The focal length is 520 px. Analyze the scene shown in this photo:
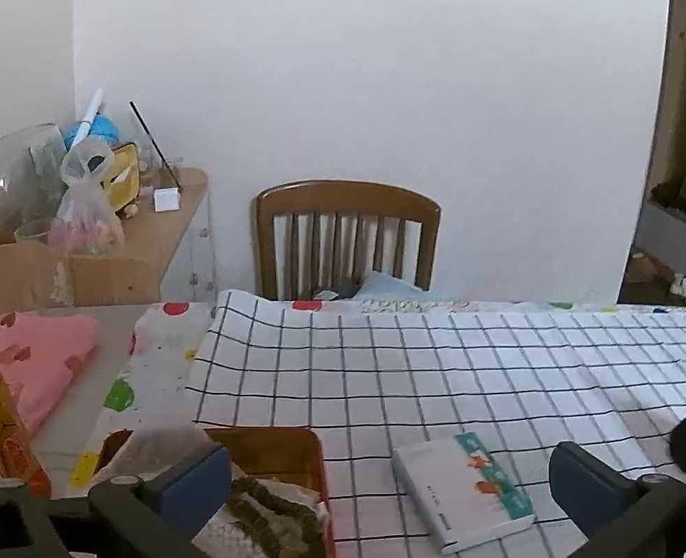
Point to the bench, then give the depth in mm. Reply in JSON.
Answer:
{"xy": [465, 361], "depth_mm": 621}

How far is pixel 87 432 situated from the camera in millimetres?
480

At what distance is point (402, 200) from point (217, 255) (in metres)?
0.523

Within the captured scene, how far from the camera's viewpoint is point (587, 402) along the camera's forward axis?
54.2cm

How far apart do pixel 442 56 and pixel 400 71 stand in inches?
4.59

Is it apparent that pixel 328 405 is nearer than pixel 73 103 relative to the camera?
Yes

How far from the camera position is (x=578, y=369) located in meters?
0.604

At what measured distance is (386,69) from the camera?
4.067 feet

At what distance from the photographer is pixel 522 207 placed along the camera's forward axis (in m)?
1.429

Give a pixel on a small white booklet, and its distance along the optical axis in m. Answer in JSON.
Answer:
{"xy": [465, 490], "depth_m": 0.402}

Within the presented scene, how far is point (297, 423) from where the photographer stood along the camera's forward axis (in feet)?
1.687

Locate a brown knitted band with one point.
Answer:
(275, 521)

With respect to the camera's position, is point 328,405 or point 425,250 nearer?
point 328,405

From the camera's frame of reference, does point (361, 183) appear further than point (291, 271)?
No

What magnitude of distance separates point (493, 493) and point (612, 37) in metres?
1.371

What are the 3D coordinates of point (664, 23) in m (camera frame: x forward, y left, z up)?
(1.211, -0.940, 0.804)

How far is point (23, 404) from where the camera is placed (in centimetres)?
48.0

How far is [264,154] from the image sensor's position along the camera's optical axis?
1298 millimetres

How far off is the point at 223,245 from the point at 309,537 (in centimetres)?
114.0

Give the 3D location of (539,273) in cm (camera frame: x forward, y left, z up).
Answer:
(151.8, -60.2, 2.4)
